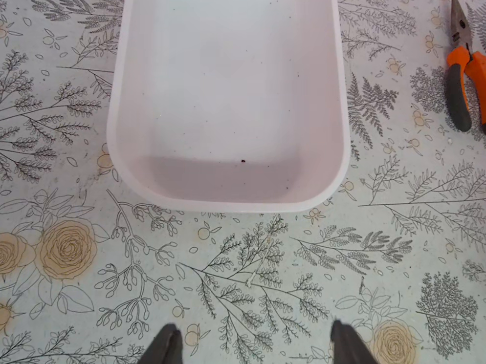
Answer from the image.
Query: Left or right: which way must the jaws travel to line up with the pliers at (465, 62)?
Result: right
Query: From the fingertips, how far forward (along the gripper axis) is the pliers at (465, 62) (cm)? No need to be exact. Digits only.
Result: 27
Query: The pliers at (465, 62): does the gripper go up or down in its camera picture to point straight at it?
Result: up
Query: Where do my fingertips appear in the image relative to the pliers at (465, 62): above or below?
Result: below
